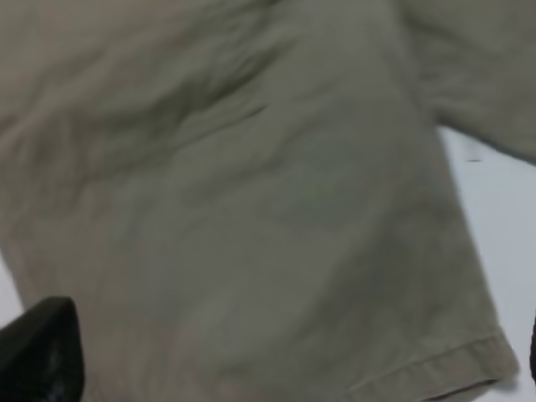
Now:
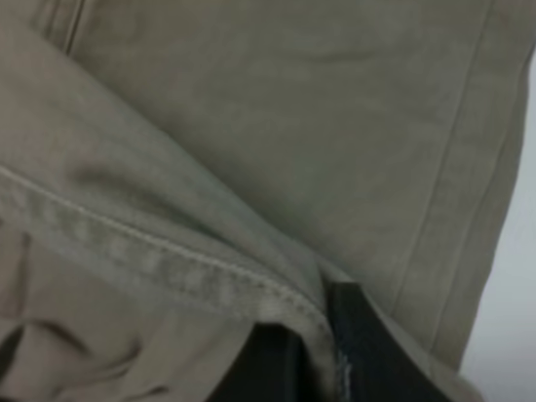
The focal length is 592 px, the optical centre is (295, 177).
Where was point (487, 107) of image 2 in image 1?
out of view
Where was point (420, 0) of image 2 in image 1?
out of view
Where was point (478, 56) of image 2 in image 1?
out of view
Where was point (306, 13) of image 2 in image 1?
out of view
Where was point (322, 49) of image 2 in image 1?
out of view
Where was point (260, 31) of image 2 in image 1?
out of view
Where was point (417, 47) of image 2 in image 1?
out of view
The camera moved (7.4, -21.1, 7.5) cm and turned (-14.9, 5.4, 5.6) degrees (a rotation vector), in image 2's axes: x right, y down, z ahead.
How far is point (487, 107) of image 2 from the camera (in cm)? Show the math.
Same point in image 1: out of view, so can't triangulate
Depth by eye ≈ 27.3 cm
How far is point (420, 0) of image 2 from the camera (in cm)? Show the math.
Same point in image 1: out of view, so can't triangulate
Depth by eye ≈ 26.9 cm
